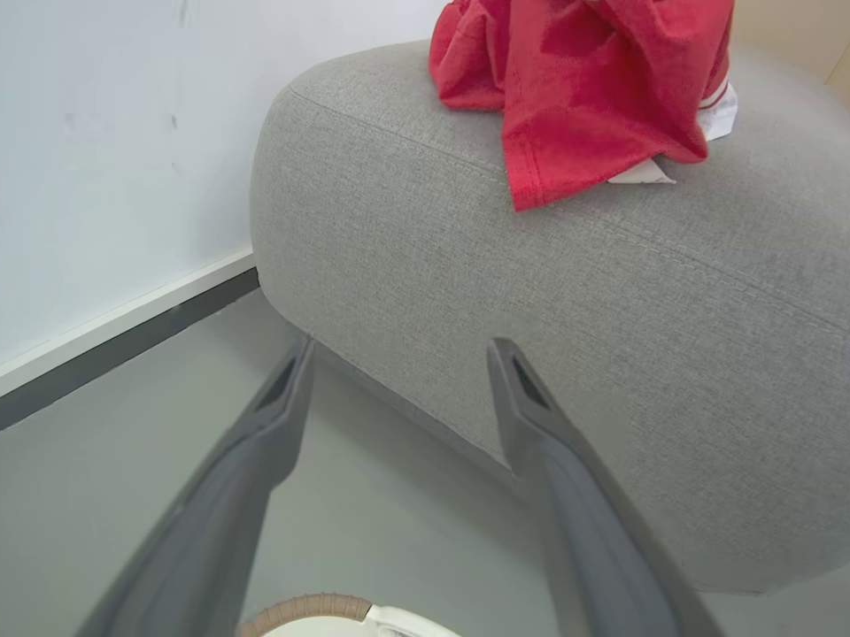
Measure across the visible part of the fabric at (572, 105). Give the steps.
Physical span: about 15.6 cm
Opposite edges: (446, 105), (700, 105)
Span in pixels = 700 - 446 = 254 px
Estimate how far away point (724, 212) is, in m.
0.247
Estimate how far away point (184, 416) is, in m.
0.476
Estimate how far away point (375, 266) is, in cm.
33.8
